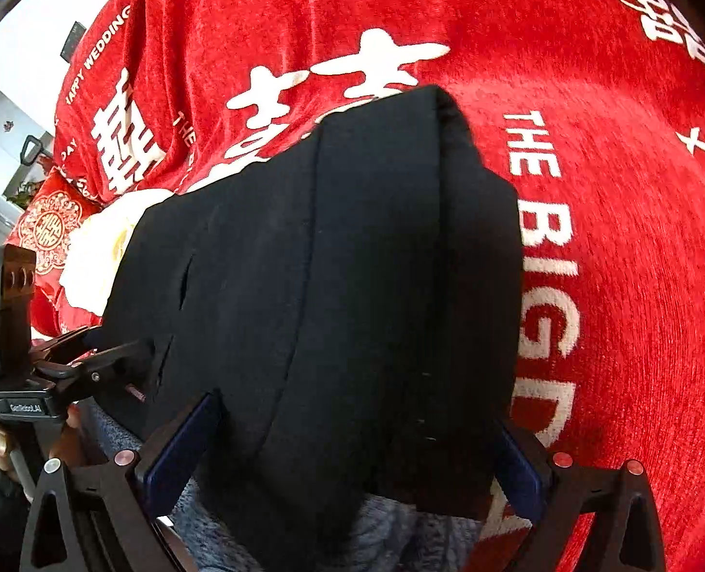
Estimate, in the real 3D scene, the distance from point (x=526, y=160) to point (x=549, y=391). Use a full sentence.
Point (x=526, y=160) and point (x=549, y=391) are 5.6 inches apart.
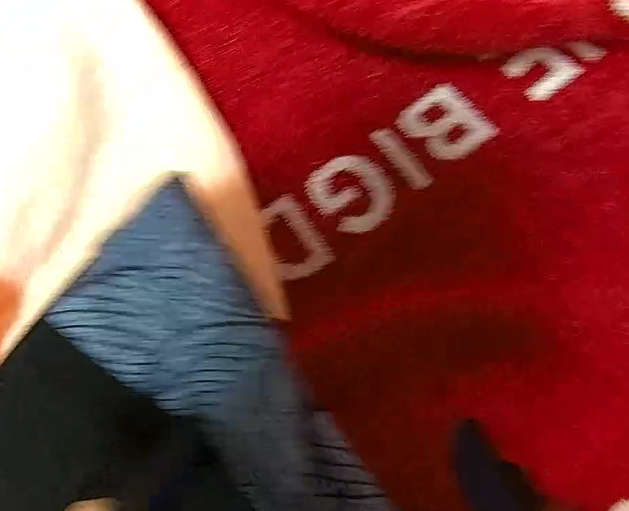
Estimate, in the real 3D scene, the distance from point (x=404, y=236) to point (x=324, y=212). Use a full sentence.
Point (x=404, y=236) and point (x=324, y=212) are 1.3 inches apart.
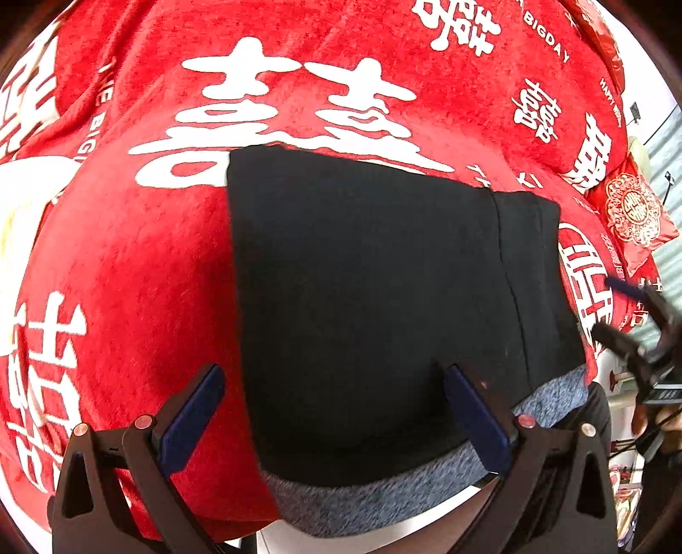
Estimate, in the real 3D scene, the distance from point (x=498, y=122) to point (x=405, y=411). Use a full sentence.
Point (x=498, y=122) and point (x=405, y=411) are 23.7 inches apart.
